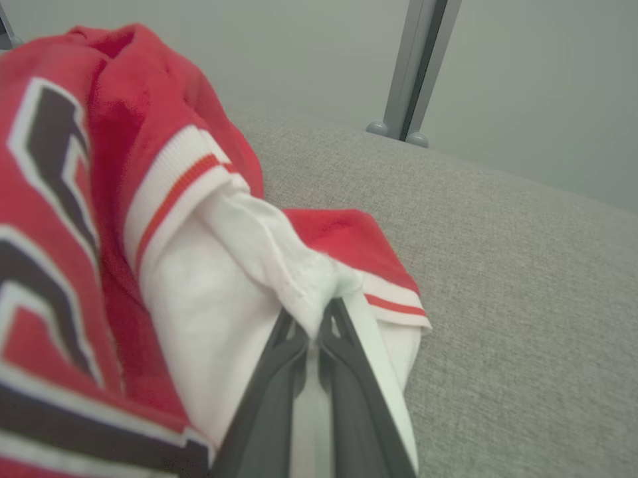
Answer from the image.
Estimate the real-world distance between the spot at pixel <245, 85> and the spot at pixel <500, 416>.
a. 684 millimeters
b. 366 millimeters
a.
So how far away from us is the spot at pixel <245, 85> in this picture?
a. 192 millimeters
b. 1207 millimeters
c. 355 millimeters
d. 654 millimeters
d.
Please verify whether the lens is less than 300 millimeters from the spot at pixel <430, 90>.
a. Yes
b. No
b.
